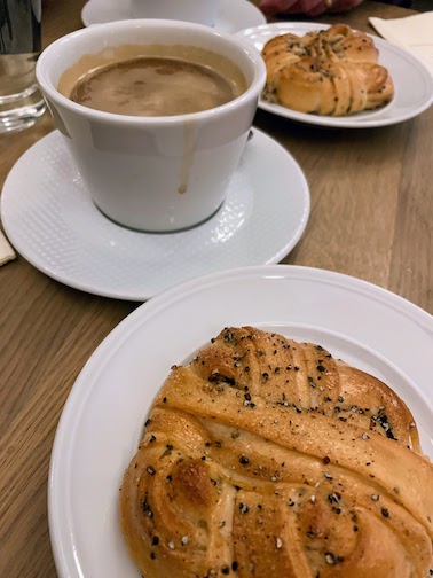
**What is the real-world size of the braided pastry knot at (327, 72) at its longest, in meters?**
~0.105m

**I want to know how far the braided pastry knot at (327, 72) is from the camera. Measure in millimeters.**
~693mm

